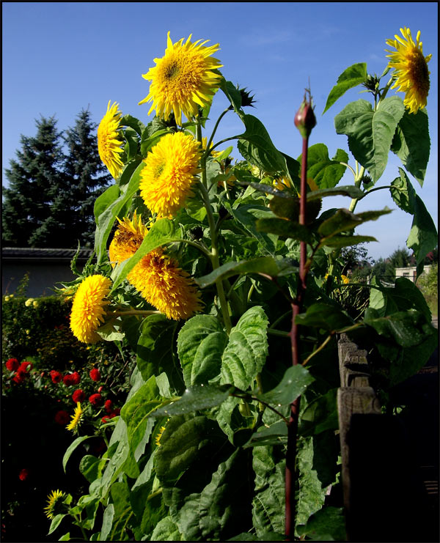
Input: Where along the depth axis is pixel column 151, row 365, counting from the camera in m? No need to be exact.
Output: About 1.17 m
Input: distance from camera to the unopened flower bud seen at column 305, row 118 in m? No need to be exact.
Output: About 0.74 m
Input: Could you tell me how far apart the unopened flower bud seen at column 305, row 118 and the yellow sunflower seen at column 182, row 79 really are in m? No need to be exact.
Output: About 0.38 m
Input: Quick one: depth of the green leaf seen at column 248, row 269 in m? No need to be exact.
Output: About 0.79 m
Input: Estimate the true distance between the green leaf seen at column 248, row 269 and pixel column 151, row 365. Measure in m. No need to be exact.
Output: About 0.44 m
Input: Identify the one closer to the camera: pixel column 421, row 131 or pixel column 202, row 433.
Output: Pixel column 202, row 433
